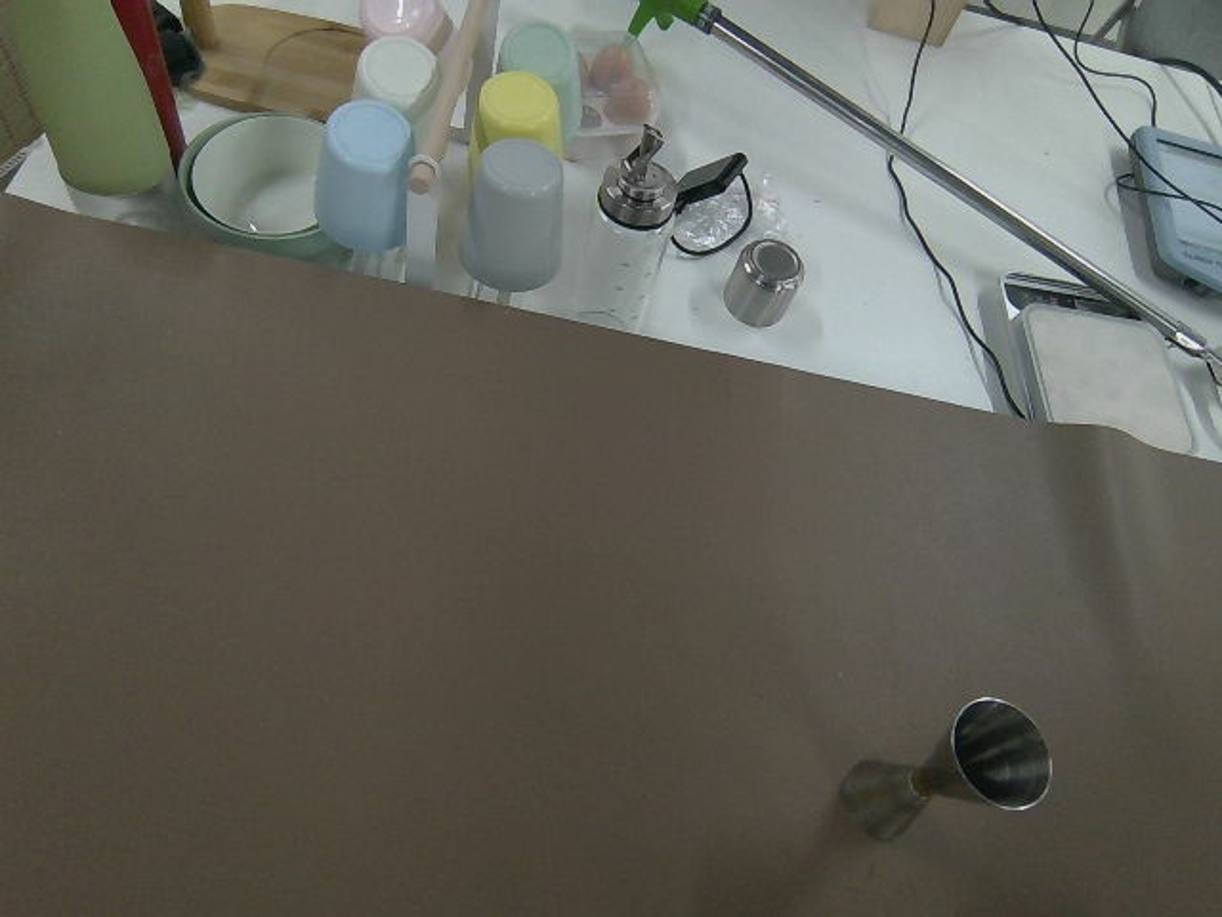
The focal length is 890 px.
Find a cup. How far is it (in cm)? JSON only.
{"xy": [510, 237], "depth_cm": 59.4}
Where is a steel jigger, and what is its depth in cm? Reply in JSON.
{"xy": [990, 759], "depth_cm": 41.6}
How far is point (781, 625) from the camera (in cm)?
52.3
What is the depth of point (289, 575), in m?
0.480
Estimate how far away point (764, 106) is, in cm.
92.2
